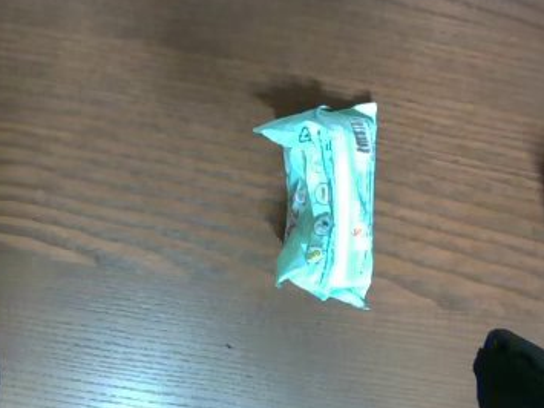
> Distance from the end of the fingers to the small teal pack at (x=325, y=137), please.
Roughly 20.2cm
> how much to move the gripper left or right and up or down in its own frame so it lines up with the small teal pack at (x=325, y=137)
5.3cm right, 2.8cm down
